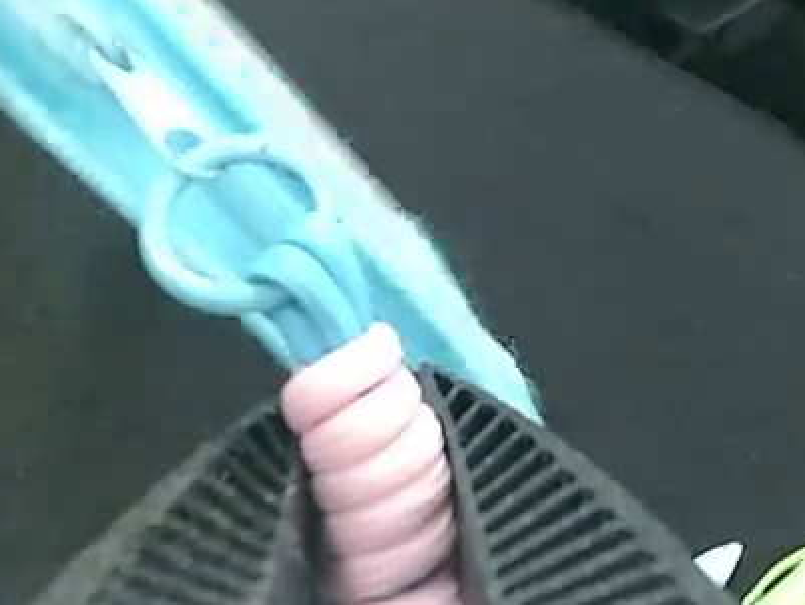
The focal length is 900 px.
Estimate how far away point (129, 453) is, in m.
0.252
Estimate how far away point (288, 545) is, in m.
0.097
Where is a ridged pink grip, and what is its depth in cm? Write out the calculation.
Pixel: (370, 435)
Edge pixels: (321, 508), (448, 471)
Size in pixels = sqrt((448 - 321)**2 + (508 - 471)**2) = 132 px
Real size ~ 1.6 cm
Distance = focal length * real size / size in pixels = 900 * 1.6 / 132 = 10.9 cm
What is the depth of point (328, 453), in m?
0.109
